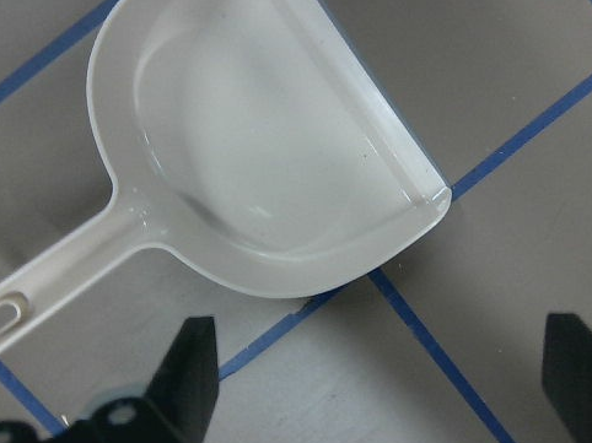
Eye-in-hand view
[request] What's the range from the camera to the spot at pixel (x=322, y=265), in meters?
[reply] 0.385 m
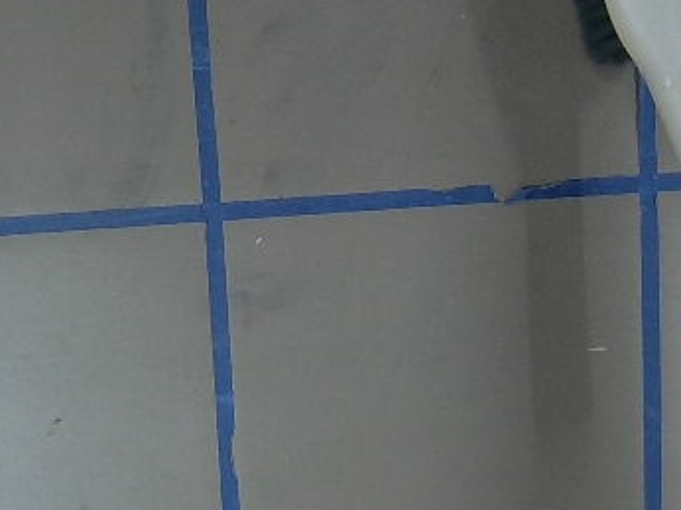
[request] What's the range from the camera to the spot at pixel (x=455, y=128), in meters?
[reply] 0.503 m
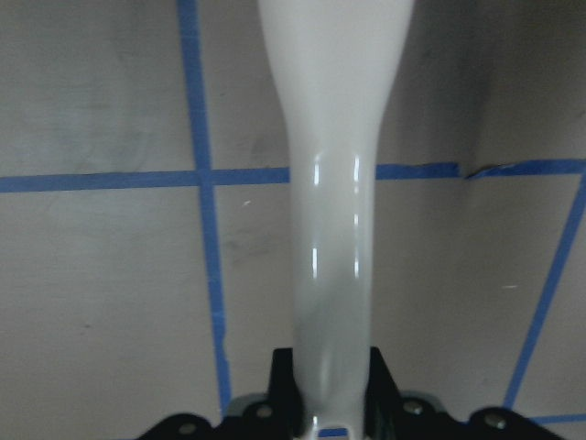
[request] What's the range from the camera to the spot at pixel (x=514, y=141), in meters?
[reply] 0.249 m
